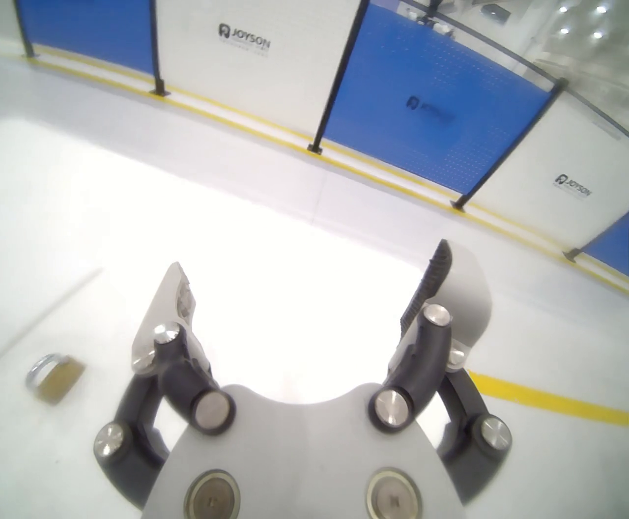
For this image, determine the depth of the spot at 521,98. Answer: Its depth is about 155.9cm.
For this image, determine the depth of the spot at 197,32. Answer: Its depth is about 162.1cm.
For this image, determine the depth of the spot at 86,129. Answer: Its depth is about 142.9cm.
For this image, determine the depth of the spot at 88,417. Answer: Its depth is about 21.2cm.
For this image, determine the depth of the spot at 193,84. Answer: Its depth is about 188.8cm.
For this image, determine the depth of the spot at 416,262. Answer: Its depth is about 148.5cm.
